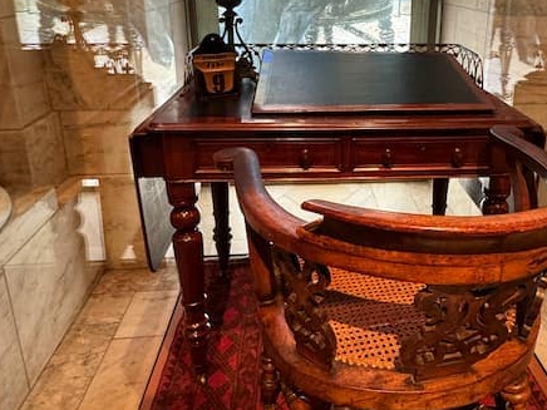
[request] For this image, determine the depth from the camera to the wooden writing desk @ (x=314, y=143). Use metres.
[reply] 1.340
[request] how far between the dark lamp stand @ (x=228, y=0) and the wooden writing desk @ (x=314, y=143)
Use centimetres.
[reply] 51.4
